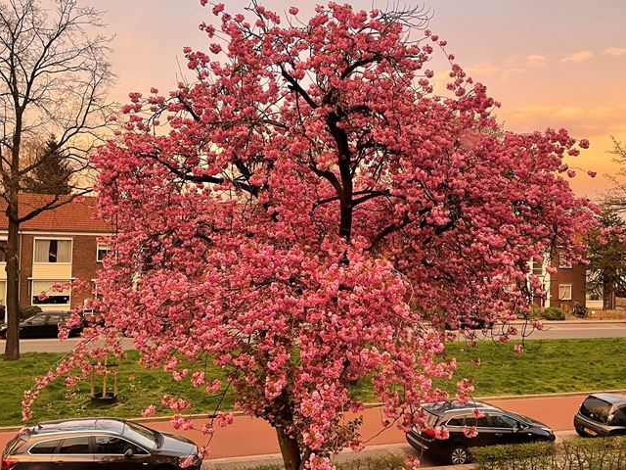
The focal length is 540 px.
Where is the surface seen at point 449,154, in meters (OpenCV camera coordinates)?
(2.56, -1.51, 10.11)

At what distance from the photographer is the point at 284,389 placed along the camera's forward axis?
29.6 ft

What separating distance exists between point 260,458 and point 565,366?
15330 millimetres

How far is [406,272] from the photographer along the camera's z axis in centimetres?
1024

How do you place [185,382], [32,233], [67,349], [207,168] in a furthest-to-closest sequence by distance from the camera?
1. [32,233]
2. [67,349]
3. [185,382]
4. [207,168]

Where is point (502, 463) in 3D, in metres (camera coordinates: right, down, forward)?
(3.89, 4.69, 11.06)

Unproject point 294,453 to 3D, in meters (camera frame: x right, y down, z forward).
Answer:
(-0.34, 4.08, 10.06)

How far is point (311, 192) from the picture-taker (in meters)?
10.2

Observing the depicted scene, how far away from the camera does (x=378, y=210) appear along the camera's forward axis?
11183 mm

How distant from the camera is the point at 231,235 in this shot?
32.0 ft

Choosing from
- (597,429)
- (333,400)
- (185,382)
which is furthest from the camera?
(185,382)

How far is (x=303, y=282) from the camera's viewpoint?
781 centimetres

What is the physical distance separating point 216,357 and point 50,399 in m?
10.7

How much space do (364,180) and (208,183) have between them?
10.5 ft

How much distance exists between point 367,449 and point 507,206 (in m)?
7.26

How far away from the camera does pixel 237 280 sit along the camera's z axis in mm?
7566

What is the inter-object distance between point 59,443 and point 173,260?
4568 millimetres

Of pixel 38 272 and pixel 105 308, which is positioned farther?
pixel 38 272

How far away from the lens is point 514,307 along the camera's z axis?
10.2 metres

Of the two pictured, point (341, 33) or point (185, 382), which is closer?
point (341, 33)

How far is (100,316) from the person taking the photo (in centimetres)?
1004

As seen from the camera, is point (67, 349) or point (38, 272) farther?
point (38, 272)

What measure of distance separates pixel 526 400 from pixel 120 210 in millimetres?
14507
